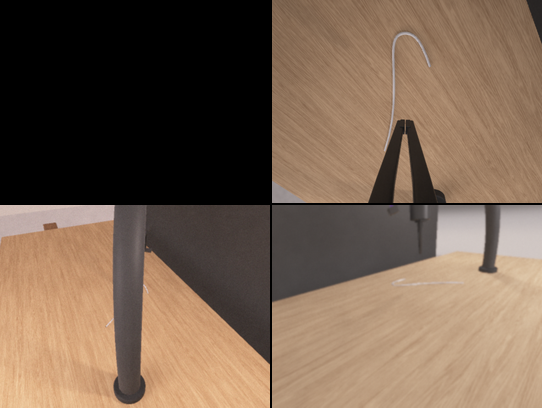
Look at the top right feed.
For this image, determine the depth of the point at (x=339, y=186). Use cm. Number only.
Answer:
42.3
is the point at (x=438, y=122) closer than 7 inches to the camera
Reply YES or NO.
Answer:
NO
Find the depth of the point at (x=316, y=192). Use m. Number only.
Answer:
0.444
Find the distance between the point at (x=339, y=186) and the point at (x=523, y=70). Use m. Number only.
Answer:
0.609
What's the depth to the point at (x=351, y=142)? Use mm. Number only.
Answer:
345
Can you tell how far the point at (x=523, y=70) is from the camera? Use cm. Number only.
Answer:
24.9
